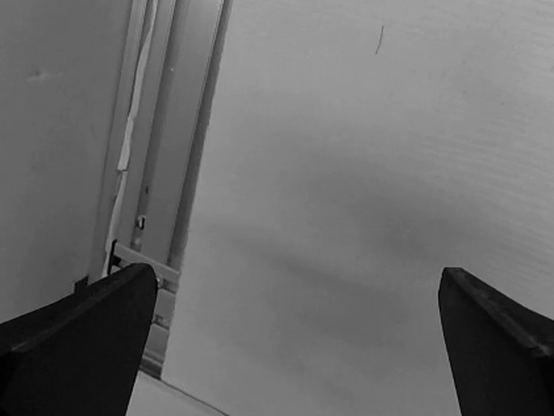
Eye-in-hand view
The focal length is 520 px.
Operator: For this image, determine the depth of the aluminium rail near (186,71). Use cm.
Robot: 31.7 cm
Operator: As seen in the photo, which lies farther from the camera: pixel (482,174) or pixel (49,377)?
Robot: pixel (482,174)
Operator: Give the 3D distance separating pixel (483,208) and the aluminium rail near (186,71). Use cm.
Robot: 18.9 cm
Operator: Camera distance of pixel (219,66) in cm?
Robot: 29.1 cm
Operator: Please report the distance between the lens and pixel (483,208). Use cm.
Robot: 24.8 cm
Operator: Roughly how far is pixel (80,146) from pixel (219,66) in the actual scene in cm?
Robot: 12.4 cm
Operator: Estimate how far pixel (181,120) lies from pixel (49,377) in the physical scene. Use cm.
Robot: 24.4 cm
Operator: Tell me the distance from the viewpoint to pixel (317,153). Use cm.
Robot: 27.6 cm
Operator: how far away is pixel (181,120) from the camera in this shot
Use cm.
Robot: 32.5 cm
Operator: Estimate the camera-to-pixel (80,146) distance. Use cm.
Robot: 35.5 cm
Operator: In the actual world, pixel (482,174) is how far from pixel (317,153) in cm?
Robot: 8.5 cm
